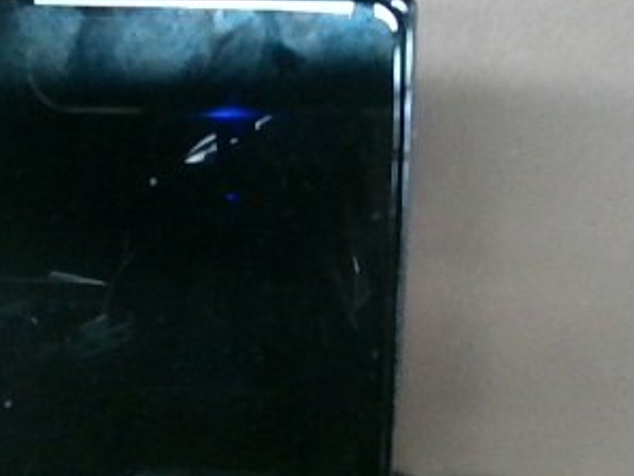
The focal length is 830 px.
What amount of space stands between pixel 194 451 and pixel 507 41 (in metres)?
0.082

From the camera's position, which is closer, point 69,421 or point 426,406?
point 69,421

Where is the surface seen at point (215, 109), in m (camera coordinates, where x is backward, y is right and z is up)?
(-0.116, -0.015, 0.018)

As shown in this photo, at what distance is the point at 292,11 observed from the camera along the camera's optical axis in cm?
11.4

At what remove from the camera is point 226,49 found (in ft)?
0.376

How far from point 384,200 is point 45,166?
0.049 m

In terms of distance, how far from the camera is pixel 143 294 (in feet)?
0.400

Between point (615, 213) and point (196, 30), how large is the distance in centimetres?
7.7

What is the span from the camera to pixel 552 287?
0.145 meters

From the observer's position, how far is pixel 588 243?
0.144 meters

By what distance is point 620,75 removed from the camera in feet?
0.452

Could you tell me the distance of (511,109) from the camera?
0.138m

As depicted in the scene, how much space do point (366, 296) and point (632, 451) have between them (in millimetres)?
64

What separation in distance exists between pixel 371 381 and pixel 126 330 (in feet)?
0.124

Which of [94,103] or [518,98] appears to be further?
[518,98]

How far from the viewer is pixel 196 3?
0.113 m

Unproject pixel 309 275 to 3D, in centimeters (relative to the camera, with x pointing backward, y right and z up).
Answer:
(-12.3, -0.1, -0.5)

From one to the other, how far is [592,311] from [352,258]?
5.0cm

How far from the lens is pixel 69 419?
0.126 metres

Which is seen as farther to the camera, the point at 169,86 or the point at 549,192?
the point at 549,192

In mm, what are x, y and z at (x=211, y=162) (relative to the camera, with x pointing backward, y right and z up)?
(-118, -15, 11)
